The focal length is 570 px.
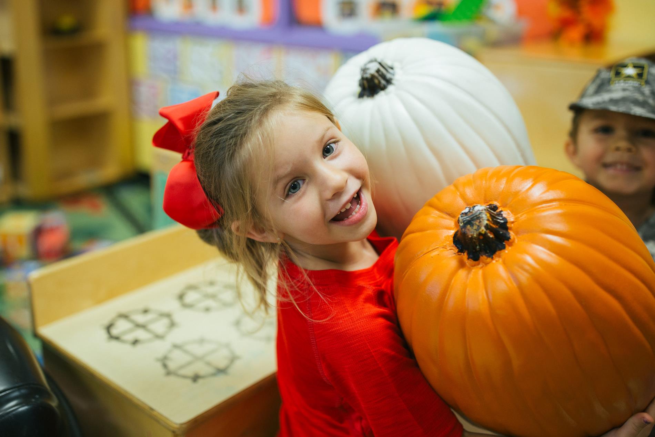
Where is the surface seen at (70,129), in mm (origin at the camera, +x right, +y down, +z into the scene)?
(-1778, -616, 3971)

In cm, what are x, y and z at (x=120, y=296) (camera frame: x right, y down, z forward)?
(-51, 19, 141)

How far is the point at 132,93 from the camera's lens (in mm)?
4078

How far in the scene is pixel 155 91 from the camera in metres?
3.89

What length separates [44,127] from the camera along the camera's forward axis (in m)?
3.59

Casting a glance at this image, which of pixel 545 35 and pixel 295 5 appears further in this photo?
pixel 295 5

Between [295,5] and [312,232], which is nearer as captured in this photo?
[312,232]

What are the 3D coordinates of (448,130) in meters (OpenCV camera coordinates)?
(0.19, -0.14, 0.92)

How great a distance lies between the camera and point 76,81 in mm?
3953

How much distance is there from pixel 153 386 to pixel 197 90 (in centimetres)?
281

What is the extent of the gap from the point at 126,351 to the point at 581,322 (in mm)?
883

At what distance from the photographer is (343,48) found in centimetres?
290

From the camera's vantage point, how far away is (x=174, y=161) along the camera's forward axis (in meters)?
1.57

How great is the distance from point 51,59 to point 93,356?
3.20 m

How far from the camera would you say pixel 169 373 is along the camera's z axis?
111 centimetres

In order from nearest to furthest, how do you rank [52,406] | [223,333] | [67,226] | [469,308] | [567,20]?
[469,308] < [52,406] < [223,333] < [567,20] < [67,226]

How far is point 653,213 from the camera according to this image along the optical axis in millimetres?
1194

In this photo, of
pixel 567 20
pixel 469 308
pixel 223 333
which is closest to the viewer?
pixel 469 308

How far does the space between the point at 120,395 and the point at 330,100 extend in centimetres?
65

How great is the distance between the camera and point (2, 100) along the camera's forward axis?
3598 mm

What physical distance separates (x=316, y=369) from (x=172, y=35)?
10.8 ft

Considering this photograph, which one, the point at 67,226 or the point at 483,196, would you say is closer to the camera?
the point at 483,196

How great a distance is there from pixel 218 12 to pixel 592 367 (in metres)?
3.29
